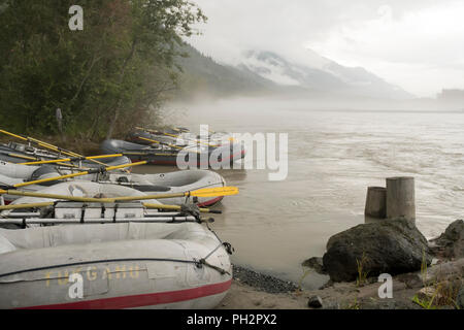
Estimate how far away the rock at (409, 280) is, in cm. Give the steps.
Edges: (399, 282), (422, 279)
True size ≈ 23.5 cm
Apparent size = √((422 − 399)² + (282 − 279)²) = 23 px
Focal length ≈ 450 px
Distance = focal length × true size ÷ apparent size = 450 × 23.5 ÷ 23 = 459.8 cm
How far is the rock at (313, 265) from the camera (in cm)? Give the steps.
Edges: (301, 262), (326, 273)
True size ≈ 33.4 cm
Apparent size = √((326 − 301)² + (273 − 262)²) = 27 px
Distance = focal length × true size ÷ apparent size = 450 × 33.4 ÷ 27 = 556.7 cm
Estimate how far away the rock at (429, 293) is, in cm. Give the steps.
Edges: (417, 293), (440, 293)
True size ≈ 20.2 cm
Apparent size = 440 − 417 = 23 px
Distance = focal length × true size ÷ apparent size = 450 × 20.2 ÷ 23 = 395.2 cm
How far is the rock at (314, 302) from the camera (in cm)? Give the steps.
Edges: (307, 302), (322, 302)
True size ≈ 13.7 cm
Apparent size = 322 − 307 = 15 px
Distance = focal length × true size ÷ apparent size = 450 × 13.7 ÷ 15 = 411.0 cm
